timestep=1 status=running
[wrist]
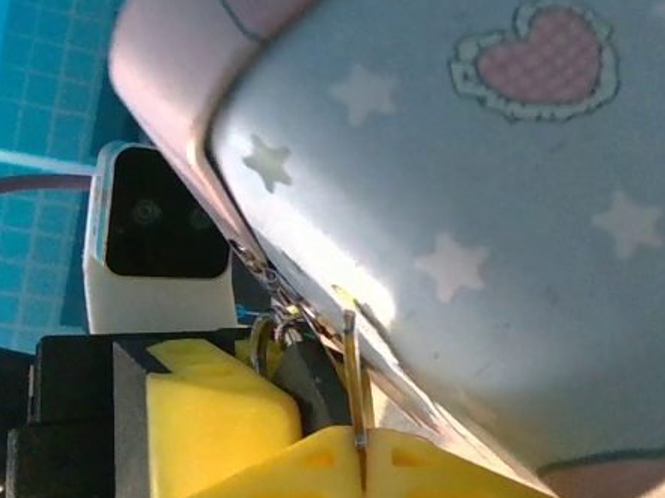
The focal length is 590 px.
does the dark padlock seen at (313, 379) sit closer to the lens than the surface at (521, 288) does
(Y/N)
N.
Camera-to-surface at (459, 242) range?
Estimated at 67 mm.
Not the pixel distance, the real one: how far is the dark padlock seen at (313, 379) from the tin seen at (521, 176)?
roughly 72 mm
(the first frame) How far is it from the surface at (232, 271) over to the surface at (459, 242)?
Around 147 mm, point to point.
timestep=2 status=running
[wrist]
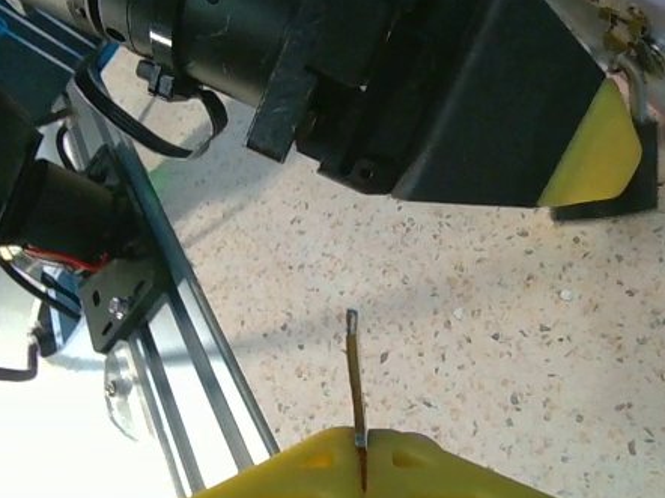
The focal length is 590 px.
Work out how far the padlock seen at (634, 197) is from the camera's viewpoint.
The camera is 179 mm from the padlock seen at (634, 197).
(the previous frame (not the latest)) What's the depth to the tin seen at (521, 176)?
Looks like 65 mm.
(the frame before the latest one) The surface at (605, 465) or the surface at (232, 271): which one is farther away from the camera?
The surface at (232, 271) is the more distant one.
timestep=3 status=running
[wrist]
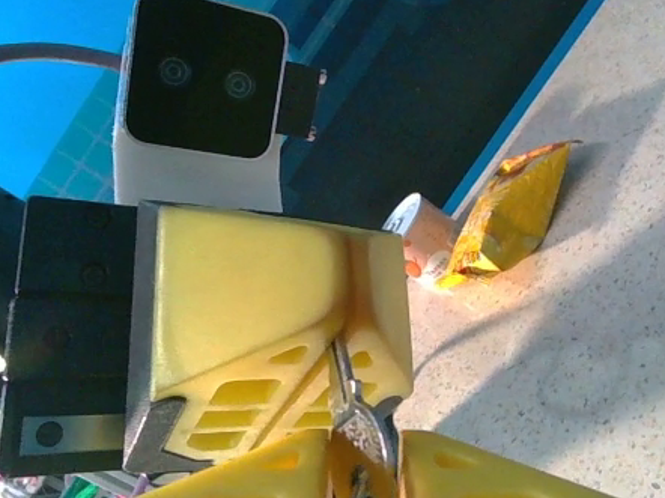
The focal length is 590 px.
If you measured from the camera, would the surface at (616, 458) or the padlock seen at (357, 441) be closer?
It's the padlock seen at (357, 441).
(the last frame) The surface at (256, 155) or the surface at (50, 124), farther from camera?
Probably the surface at (50, 124).
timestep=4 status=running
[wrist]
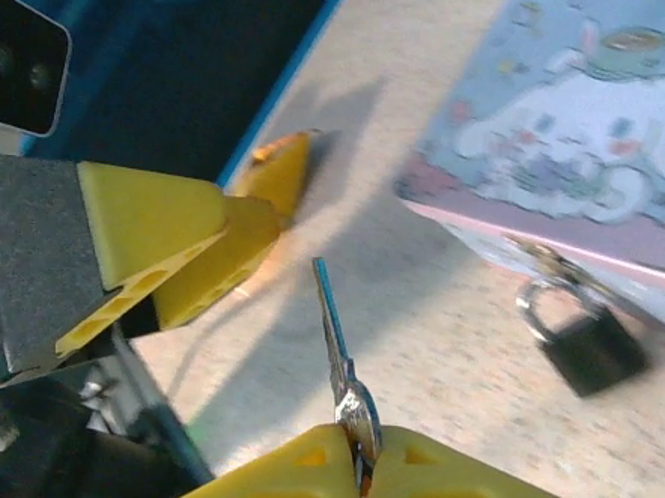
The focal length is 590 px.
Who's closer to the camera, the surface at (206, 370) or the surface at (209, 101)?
I'd say the surface at (206, 370).
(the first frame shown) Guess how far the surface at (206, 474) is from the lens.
Close to 123 mm.
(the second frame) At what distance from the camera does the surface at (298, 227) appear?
Estimated at 302 mm.
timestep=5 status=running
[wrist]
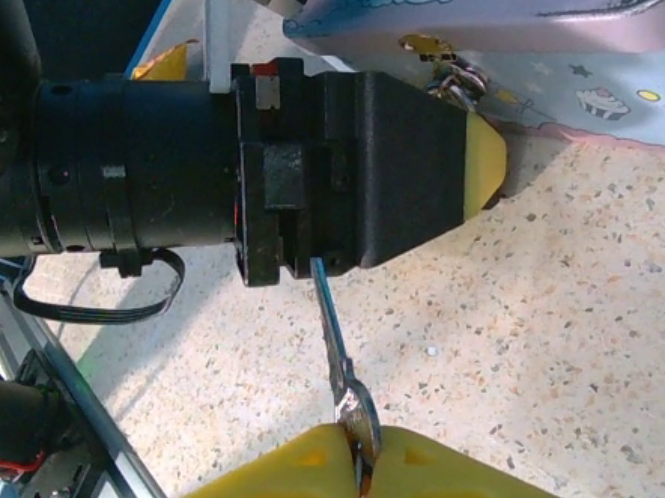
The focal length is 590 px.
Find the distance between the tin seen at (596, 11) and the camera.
Around 137 mm.
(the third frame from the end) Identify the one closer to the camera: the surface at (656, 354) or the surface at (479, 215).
The surface at (656, 354) is closer to the camera.
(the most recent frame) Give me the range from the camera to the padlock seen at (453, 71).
The padlock seen at (453, 71) sits about 204 mm away.
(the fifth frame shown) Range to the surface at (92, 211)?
Depth: 175 mm.
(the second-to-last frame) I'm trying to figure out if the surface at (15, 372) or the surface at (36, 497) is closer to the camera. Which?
Looks like the surface at (15, 372).
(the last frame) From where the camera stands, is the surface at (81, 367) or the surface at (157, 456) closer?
The surface at (157, 456) sits closer.
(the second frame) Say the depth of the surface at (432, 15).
Its depth is about 137 mm.
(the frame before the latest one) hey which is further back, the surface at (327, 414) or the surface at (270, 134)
That would be the surface at (270, 134).
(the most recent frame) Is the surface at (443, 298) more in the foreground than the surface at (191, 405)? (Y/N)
Y.
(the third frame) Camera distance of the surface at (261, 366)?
Estimated at 93 mm.
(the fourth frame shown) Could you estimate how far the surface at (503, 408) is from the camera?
The depth is 263 mm.
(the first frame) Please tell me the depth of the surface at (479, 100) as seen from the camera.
The camera is 66 mm from the surface at (479, 100).
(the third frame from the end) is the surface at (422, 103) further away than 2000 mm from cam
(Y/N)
N.
